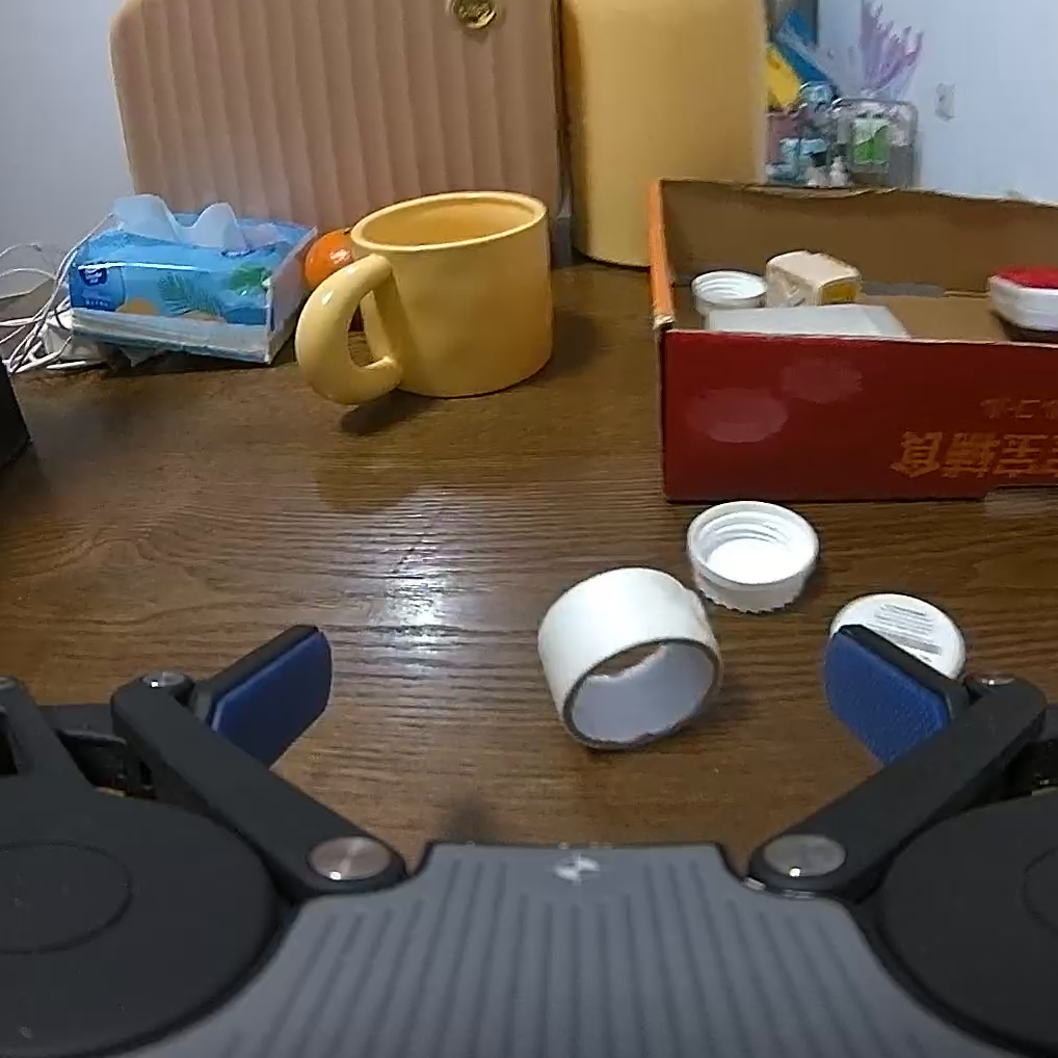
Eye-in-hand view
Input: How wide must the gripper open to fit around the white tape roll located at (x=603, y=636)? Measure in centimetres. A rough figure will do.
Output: 4
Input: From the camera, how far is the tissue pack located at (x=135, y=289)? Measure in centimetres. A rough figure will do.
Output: 37
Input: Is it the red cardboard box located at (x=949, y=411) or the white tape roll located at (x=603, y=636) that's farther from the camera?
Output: red cardboard box
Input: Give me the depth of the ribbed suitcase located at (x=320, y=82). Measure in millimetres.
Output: 428
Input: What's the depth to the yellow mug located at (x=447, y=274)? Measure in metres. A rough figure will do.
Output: 0.33
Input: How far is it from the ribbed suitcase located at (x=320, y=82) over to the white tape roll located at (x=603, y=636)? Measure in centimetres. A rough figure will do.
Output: 40
